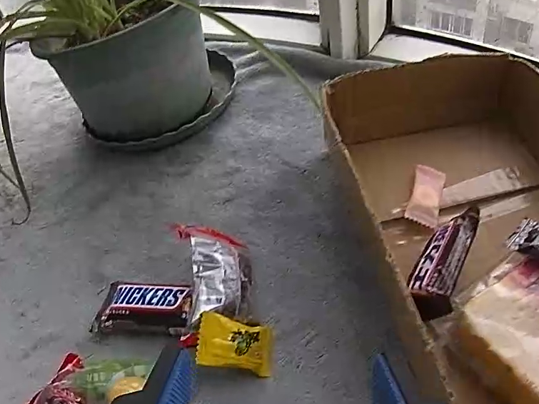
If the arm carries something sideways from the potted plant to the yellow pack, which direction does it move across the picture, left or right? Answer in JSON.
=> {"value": "right"}
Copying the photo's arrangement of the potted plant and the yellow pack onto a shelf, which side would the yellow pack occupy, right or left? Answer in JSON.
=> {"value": "right"}
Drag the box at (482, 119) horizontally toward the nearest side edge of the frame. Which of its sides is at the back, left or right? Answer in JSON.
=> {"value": "left"}
